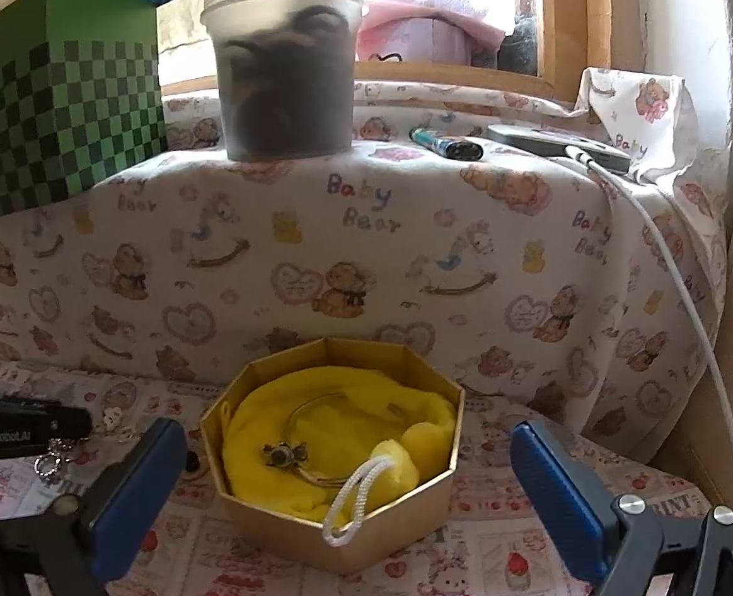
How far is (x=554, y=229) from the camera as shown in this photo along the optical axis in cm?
18.8

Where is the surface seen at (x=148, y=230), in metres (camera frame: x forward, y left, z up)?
(0.191, 0.123, 0.039)

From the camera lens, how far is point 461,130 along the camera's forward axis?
0.261 meters

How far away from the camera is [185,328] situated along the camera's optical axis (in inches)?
8.76

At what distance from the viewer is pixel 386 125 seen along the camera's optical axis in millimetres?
261

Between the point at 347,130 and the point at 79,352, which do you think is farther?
the point at 79,352

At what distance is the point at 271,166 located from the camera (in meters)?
0.180

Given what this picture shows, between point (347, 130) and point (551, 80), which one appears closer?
point (347, 130)

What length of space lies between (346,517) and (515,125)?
280mm

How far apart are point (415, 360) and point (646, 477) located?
0.179 meters

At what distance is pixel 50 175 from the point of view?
151mm

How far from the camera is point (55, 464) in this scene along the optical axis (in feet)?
0.535

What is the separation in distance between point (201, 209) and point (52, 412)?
0.141 m

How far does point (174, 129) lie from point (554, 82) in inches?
13.16

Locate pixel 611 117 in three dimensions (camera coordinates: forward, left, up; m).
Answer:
(0.233, -0.192, 0.141)

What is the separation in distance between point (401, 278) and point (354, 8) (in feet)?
0.498

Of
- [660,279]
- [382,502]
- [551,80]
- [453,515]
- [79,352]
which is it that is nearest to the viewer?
[382,502]

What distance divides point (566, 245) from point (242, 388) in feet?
0.638

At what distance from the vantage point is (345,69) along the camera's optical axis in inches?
7.29

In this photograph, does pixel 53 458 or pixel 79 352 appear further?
pixel 79 352

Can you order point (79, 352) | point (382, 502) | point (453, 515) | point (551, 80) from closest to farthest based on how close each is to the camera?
point (382, 502), point (453, 515), point (79, 352), point (551, 80)

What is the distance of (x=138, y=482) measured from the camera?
0.070m

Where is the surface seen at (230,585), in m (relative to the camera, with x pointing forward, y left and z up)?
(0.124, 0.057, -0.123)
